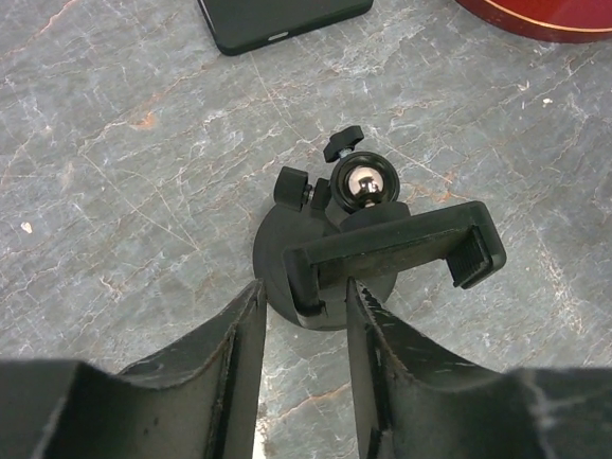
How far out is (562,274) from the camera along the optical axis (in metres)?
0.330

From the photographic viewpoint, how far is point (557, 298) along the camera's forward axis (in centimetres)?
32.5

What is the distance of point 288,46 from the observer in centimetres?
37.3

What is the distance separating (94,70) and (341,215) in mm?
310

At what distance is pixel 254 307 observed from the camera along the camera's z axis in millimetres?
114

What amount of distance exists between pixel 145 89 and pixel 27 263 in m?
0.170

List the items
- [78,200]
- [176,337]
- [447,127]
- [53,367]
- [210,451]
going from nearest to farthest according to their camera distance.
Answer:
[53,367]
[210,451]
[176,337]
[78,200]
[447,127]

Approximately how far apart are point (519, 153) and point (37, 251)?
403 mm

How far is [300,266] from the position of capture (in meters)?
0.134

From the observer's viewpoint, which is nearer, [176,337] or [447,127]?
[176,337]

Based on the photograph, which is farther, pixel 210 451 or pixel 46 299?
pixel 46 299

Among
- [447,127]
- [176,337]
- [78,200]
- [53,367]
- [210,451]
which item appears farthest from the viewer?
[447,127]

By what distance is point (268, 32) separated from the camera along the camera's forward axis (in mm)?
363

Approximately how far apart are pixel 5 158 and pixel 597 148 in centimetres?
50.2

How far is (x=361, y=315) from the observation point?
10.7 centimetres

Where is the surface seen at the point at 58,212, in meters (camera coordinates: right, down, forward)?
(-0.197, -0.013, 0.331)

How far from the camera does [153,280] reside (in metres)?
0.320

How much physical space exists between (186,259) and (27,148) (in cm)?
16.5

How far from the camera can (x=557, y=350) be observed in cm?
31.5

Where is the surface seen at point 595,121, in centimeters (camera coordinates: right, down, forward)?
(25.8, -9.6, 36.4)

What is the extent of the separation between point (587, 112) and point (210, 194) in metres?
0.338

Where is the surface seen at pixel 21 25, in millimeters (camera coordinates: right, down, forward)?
(-252, -180, 370)

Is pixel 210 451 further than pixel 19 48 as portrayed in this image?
No
